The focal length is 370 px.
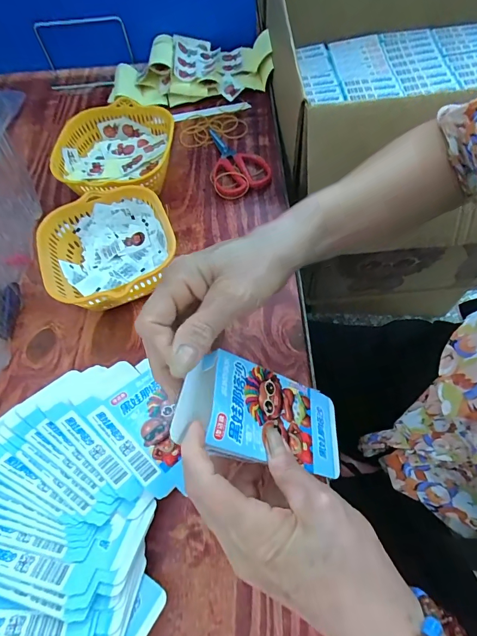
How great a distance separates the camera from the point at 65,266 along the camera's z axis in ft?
1.353

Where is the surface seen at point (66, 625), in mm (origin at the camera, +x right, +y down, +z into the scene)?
(-117, 209, 249)

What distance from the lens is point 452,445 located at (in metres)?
0.311

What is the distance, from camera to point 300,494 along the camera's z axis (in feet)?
0.692

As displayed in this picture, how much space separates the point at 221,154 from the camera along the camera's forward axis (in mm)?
522

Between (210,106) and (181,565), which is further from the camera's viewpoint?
(210,106)

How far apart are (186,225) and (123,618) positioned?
39.3 cm

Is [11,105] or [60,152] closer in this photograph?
[11,105]

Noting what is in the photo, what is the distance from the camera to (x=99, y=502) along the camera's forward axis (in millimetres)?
292

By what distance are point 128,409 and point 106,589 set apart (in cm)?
13.5

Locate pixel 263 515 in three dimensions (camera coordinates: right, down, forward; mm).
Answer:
(13, 103, 190)

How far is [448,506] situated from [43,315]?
0.442 m

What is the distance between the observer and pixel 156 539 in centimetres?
30.5

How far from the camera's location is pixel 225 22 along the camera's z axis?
0.712m

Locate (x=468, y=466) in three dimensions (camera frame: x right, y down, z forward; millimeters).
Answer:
(191, 123, 304)

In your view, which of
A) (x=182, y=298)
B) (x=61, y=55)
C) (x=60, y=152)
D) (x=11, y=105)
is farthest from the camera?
(x=61, y=55)

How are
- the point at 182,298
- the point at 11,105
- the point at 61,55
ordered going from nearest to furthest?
1. the point at 182,298
2. the point at 11,105
3. the point at 61,55

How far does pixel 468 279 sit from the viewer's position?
2.415 ft

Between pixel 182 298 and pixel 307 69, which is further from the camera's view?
pixel 307 69

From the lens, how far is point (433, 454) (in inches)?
12.38

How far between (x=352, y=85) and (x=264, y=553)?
2.211ft

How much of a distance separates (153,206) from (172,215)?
0.064 m

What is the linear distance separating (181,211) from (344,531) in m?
0.406
